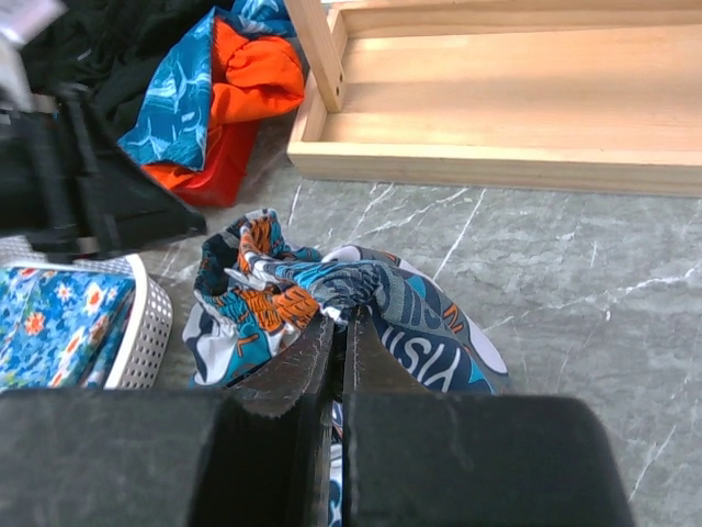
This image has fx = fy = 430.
is point (x=591, y=102) closer than 90 cm to the camera
Answer:
yes
Estimate depth: point (x=283, y=231). Report lengths in centimetres.
Answer:
49.9 cm
How much further away from here is point (x=624, y=108) than point (x=669, y=350)? Report lengths in centimetres.
Answer:
8.9 cm
How much distance separates the camera from point (x=167, y=94)? Report lengths in centimetres.
Answer:
48.0 cm
Point (x=455, y=168) nearer to the lens than point (x=93, y=97)?
Answer:
yes
Estimate, in the real 3D scene, the distance from point (x=669, y=350) to point (x=167, y=94). Report lengths in centimetres.
Answer:
56.3 cm
